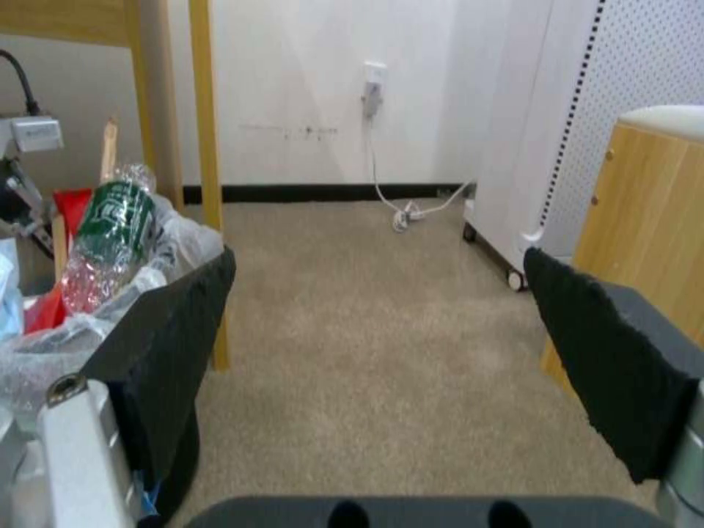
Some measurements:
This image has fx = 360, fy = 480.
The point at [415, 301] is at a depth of 96.4 cm.
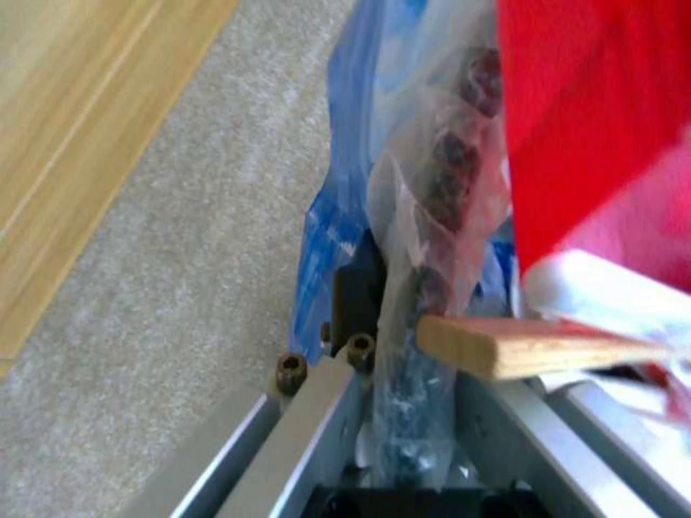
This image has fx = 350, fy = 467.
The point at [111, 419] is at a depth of 37.3 cm.
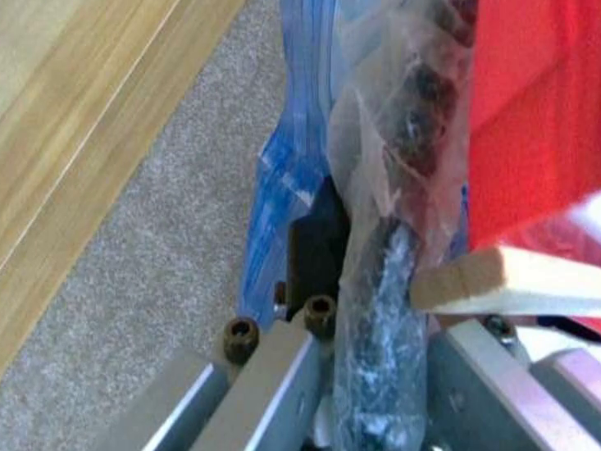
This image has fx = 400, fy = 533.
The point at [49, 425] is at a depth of 38.7 cm.
